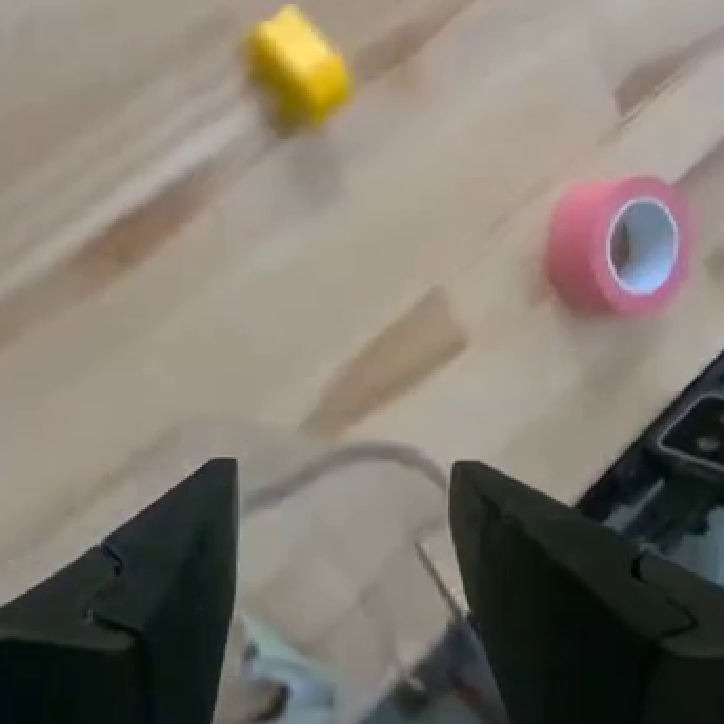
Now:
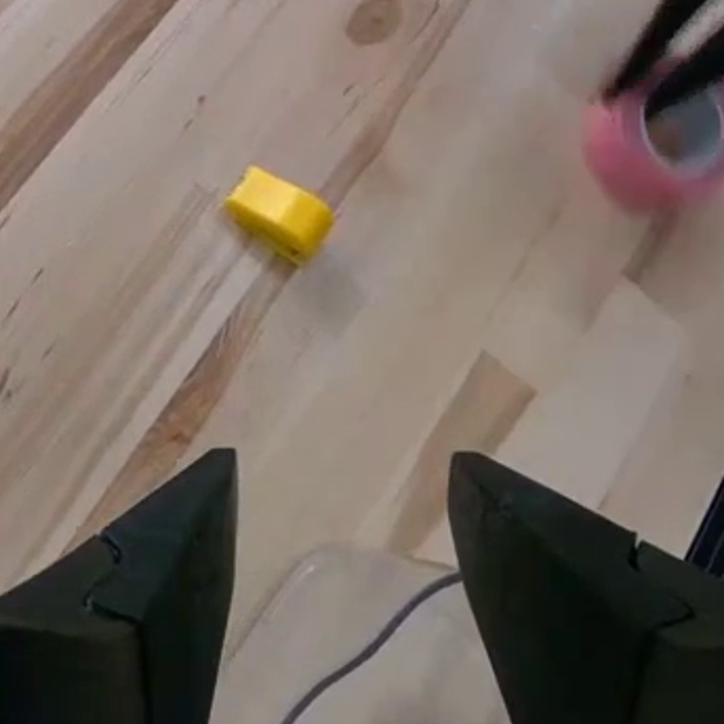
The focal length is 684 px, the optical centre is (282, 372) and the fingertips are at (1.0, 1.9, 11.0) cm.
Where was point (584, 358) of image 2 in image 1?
[520, 334]
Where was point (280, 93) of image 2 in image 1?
out of view
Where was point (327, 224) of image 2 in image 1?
[341, 100]
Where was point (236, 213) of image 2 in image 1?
[259, 50]
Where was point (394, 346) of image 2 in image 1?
[359, 249]
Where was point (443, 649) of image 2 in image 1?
[309, 537]
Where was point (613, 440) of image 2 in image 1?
[519, 414]
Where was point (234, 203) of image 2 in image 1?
[264, 37]
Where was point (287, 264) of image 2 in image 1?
[284, 127]
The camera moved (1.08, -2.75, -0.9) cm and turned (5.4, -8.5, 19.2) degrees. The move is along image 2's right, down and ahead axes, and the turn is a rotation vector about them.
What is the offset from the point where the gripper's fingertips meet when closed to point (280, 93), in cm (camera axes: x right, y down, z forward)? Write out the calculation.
In image 1: out of view, so can't triangulate
Depth by eye ≈ 27.4 cm
Right of the camera = (x - centre x) * depth / focal length = (280 - 282) * 27.4 / 684 = -0.1 cm
Down from the camera = (y - centre y) * depth / focal length = (93 - 372) * 27.4 / 684 = -11.2 cm
Offset = (right, down, depth) - fingertips = (-0.1, -11.2, 27.4) - (1.0, 1.9, 11.0) = (-1.1, -13.1, 16.4) cm
Between the fingers? no
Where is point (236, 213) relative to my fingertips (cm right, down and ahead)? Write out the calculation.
In image 1: (259, 50)
Lens distortion: small
Without the rotation = (259, 50) rotated by (-5.4, 8.5, -19.2) degrees = (268, 134)
Shift in y = 134 - 213 = -79 px
Pixels from centre = 134 - 372 = -238 px
Depth = (focal length * move down - pixels from centre * move ahead) / shift = (684 * (-2.75) - (-238) * (-0.9)) / (-79) = (-1881 - 214.2) / (-79) = -2095.2 / (-79) = 26.5 cm
Right of the camera = (x - centre x) * depth / focal length = (236 - 282) * 26.5 / 684 = -1.8 cm
Down from the camera = (y - centre y) * depth / focal length = (213 - 372) * 26.5 / 684 = -6.2 cm
Offset = (right, down, depth) - fingertips = (-1.8, -6.2, 26.5) - (1.0, 1.9, 11.0) = (-2.8, -8.1, 15.5) cm
Between the fingers? no
